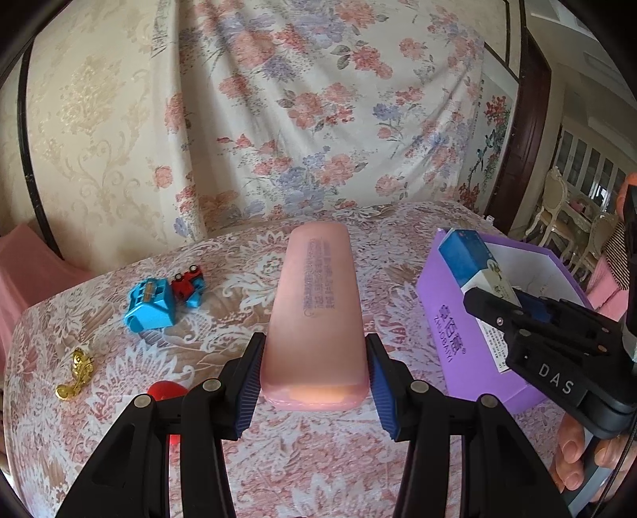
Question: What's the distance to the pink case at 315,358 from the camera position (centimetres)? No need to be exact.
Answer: about 10 centimetres

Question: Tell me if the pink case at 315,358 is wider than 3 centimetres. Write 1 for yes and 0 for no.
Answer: 1

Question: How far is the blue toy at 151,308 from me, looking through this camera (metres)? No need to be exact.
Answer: about 0.26 metres

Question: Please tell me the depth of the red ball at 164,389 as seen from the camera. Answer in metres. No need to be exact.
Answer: about 0.19 metres

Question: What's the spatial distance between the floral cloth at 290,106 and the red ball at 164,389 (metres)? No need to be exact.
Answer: about 0.65 metres

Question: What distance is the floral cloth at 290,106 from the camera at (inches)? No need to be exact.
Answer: about 21 inches

